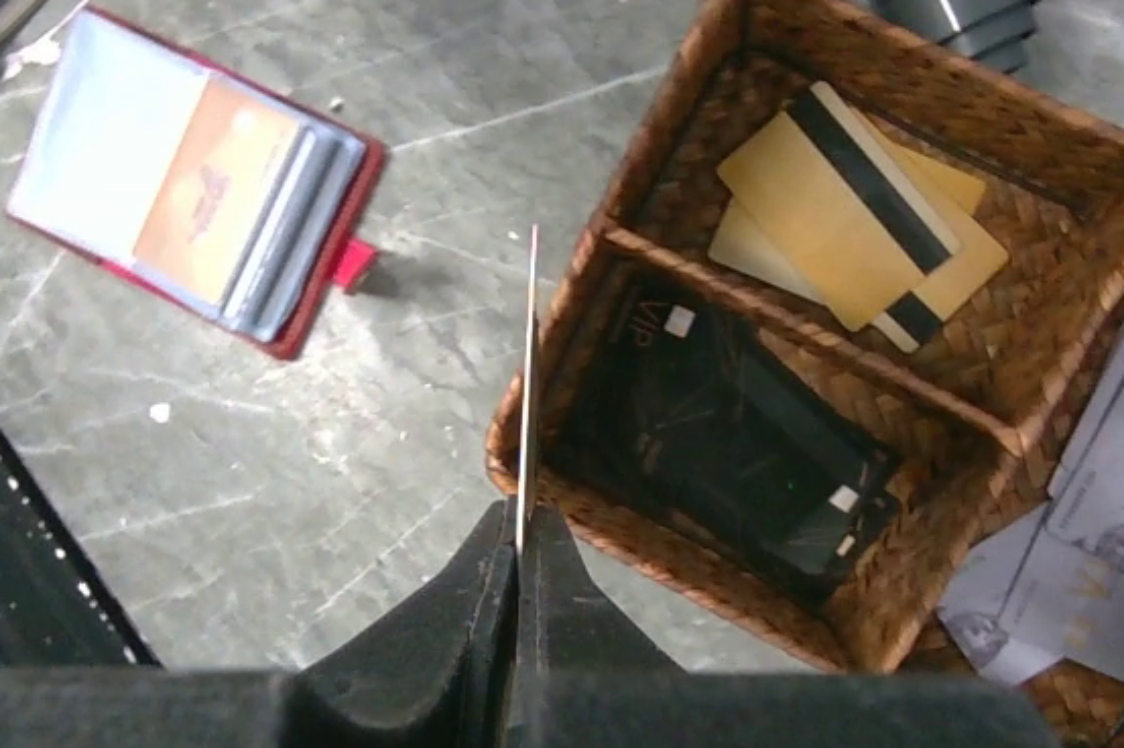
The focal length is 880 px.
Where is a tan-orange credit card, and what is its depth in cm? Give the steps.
Pixel: (234, 151)
Edge pixels: (174, 286), (256, 100)
Apparent size = sqrt((256 - 174)**2 + (286 - 100)**2) = 203 px
Physical size ~ 8.7 cm
Distance from the camera = focal length * physical size / apparent size = 880 * 8.7 / 203 = 37.7 cm
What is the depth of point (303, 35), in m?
0.384
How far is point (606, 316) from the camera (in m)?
0.364
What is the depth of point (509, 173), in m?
0.372
